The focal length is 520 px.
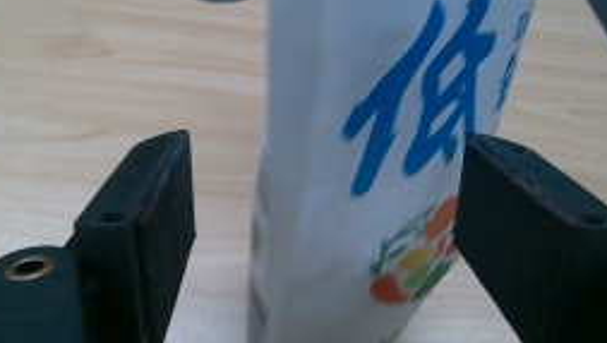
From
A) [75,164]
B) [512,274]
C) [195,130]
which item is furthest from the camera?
[195,130]

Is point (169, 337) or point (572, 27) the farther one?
point (572, 27)

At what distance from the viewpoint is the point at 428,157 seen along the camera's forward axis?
3.68 inches

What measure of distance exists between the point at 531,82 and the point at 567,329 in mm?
240

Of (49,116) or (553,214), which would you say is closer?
(553,214)

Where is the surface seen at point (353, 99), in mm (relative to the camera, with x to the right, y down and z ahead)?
(8, -12, 88)

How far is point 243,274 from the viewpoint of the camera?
193 mm

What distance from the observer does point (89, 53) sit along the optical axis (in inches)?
10.82

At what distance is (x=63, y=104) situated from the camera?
24.6 centimetres

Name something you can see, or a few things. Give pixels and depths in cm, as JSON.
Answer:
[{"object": "packet", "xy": [387, 106], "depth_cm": 9.4}]

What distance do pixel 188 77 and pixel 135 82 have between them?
27mm

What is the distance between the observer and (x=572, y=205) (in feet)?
0.26

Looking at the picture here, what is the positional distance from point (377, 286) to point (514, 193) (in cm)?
5.1

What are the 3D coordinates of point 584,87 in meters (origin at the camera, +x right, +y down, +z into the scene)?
(0.155, -0.047, 0.292)

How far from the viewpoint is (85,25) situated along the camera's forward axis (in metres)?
0.29

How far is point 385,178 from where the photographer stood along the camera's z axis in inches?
4.12

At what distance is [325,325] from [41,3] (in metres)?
0.28

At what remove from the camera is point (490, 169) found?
0.300 ft
